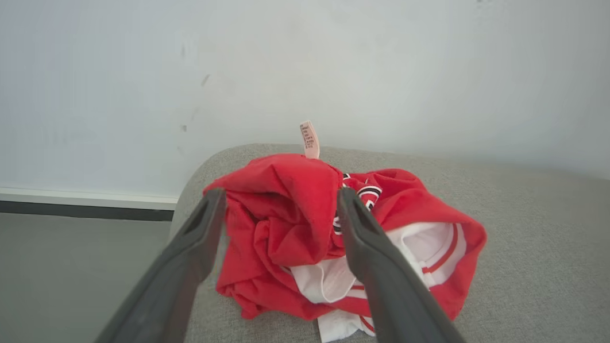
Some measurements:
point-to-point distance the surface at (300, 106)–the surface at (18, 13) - 396mm
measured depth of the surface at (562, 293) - 224mm
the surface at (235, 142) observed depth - 490mm
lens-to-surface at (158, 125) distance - 452mm
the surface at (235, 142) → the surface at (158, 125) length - 127mm
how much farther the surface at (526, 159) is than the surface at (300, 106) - 133mm
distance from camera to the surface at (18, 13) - 328mm
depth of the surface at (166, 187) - 536mm
